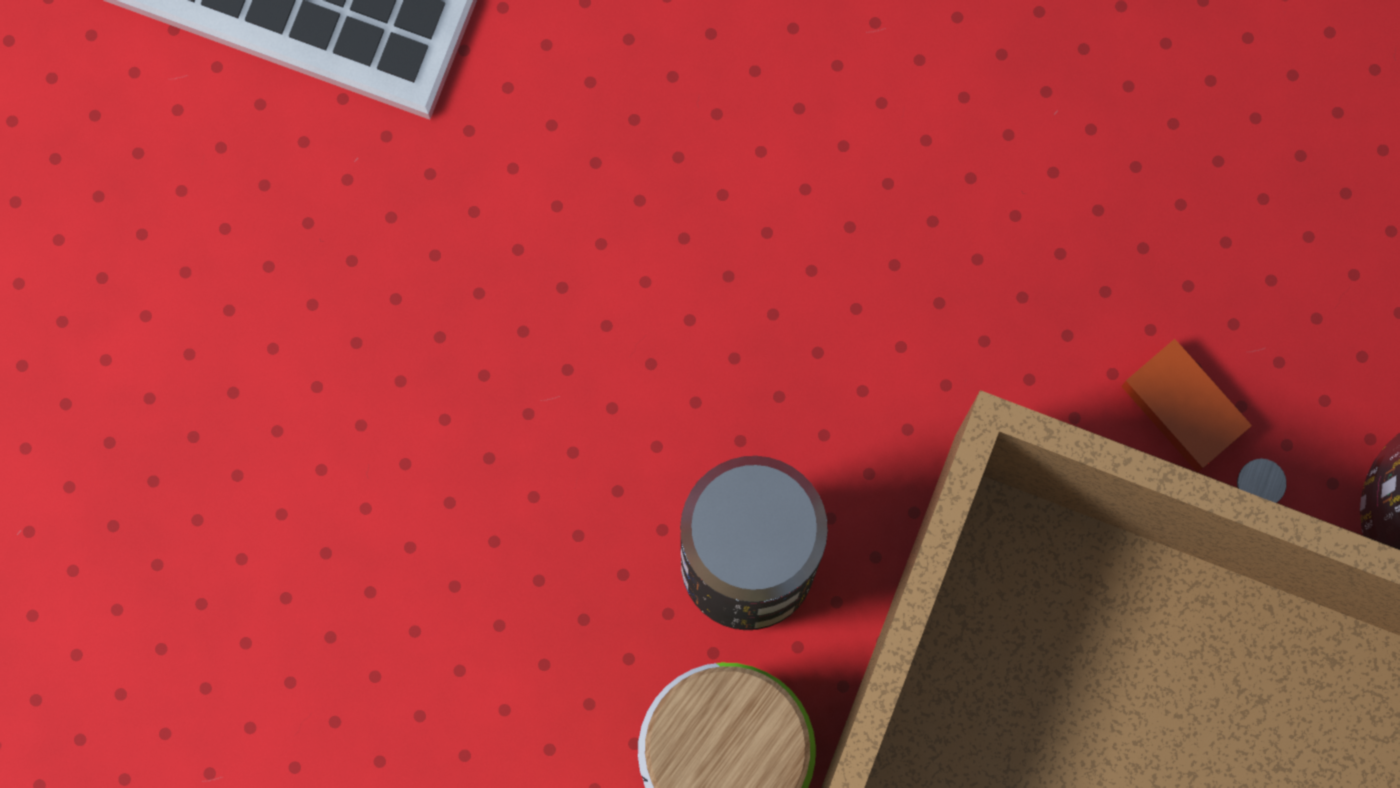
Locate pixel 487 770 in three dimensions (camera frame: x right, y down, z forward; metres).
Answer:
(-0.084, 0.148, 1.364)

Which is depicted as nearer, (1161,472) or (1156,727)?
(1161,472)

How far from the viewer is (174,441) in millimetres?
1383

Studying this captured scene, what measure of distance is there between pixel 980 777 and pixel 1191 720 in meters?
0.086

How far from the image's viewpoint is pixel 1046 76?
140.7 cm

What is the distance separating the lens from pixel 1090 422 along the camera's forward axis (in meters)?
1.385

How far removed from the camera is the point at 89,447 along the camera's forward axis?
1.383 meters

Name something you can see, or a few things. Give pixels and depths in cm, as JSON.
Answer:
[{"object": "coin", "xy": [1262, 479], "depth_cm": 138.0}, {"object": "block", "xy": [1186, 405], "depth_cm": 137.1}]

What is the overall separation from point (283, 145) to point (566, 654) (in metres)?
0.236

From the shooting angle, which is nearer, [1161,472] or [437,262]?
[1161,472]

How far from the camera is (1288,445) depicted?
4.541 ft

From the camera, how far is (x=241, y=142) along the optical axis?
4.598ft

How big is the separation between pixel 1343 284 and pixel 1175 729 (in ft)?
0.633

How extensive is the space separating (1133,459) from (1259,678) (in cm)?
15.1

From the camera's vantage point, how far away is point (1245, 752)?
1.363m

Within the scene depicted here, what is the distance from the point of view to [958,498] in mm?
1260

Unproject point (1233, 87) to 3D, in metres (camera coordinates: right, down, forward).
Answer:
(0.217, -0.125, 1.406)
